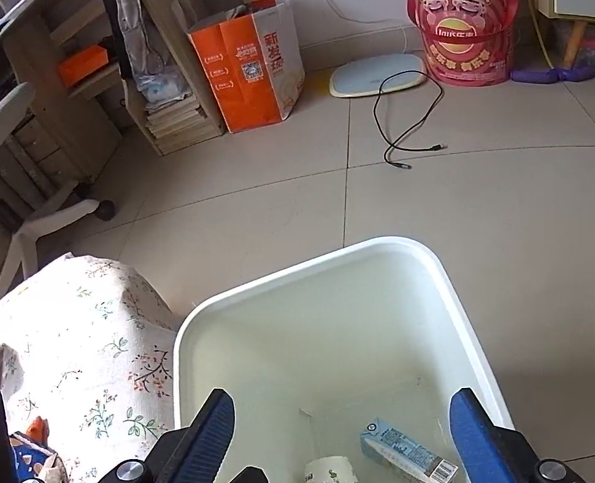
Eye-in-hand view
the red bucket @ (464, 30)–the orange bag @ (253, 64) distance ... 52.5 centimetres
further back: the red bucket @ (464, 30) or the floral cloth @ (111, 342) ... The red bucket
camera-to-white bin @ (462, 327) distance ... 22.2 centimetres
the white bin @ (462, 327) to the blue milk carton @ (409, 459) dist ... 21.7 centimetres
